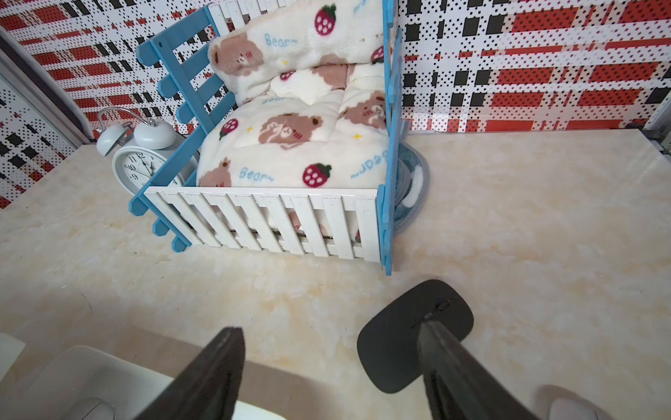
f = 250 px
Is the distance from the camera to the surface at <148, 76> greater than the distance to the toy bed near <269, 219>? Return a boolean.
true
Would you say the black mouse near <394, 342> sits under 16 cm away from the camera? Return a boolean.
false
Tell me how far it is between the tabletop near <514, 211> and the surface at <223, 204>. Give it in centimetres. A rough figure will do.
35 cm
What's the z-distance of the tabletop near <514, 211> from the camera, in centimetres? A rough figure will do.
32 cm
